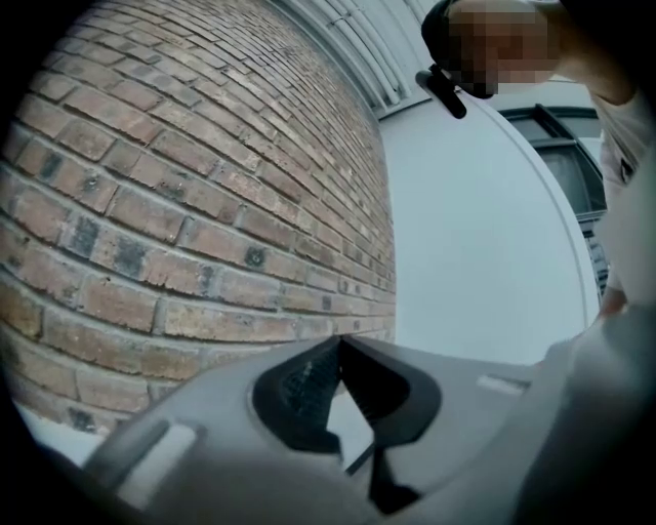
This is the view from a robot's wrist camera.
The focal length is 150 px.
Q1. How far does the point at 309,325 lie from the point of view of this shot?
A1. approx. 12.5 inches

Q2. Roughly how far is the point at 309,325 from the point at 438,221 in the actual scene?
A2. approx. 35.1 inches

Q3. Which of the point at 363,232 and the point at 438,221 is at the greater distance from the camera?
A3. the point at 438,221

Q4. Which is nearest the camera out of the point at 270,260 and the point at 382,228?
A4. the point at 270,260

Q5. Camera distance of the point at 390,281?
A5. approx. 29.6 inches

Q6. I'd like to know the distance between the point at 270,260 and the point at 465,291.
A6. approx. 33.5 inches

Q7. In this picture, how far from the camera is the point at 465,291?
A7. approx. 24.0 inches

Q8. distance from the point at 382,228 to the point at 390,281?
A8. approx. 10.8 inches

